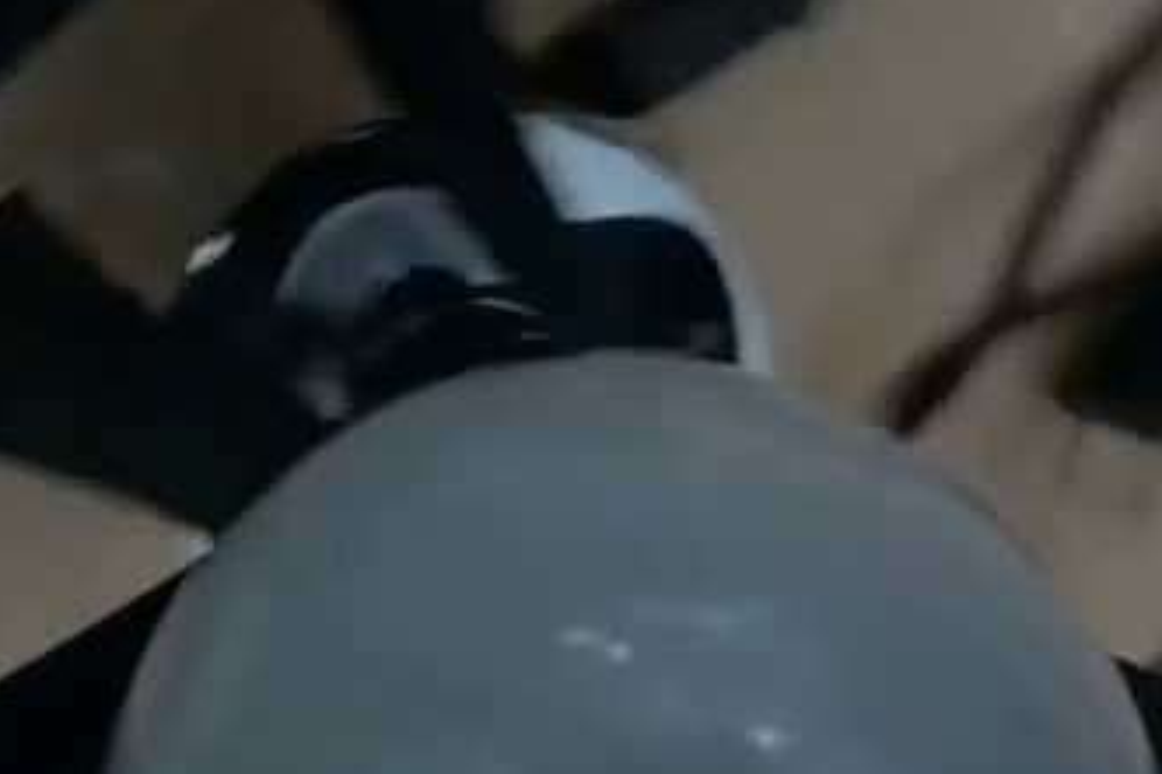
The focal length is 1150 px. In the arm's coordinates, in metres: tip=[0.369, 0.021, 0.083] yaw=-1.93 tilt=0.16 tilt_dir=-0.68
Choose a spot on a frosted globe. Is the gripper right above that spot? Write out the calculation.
Frosted globe: at (631, 702)
Where the gripper would land: (555, 585)
Offset right in the image ≈ -0.004 m
Offset up in the image ≈ 0.013 m (as if seen from straight overhead; perspective puts the point's pixel below the landing spot)
Image right, in the arm's axes = (cos(yaw), sin(yaw)) = (cos(-1.93), sin(-1.93)) = (-0.352, -0.936)
Image up, in the arm's axes = (-sin(yaw), cos(yaw)) = (0.936, -0.352)
Move = offset right × image right + offset up × image up = -0.004 × (-0.352, -0.936) + 0.013 × (0.936, -0.352) = (0.014, -0.001) m
Target = tip + move = (0.369, 0.021) + (0.014, -0.001) = (0.383, 0.020) m
Distance to move = √(0.014² + (-0.001)²) = 0.014 m
Lined up (within 0.02 m)? 0.014 < 0.02, so yes
